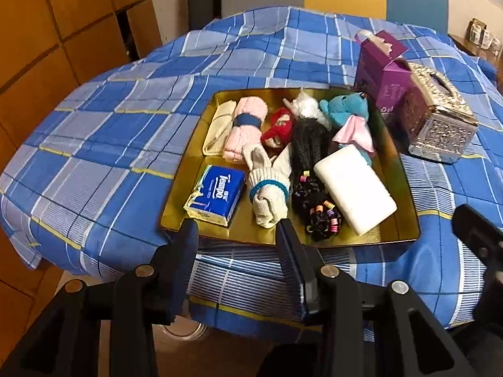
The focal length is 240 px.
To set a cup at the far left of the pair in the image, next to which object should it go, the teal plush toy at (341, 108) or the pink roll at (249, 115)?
the pink roll
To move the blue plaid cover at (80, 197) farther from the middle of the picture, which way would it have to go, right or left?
left
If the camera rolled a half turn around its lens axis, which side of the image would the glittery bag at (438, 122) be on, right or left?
left
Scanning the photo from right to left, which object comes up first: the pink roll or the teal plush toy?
the teal plush toy
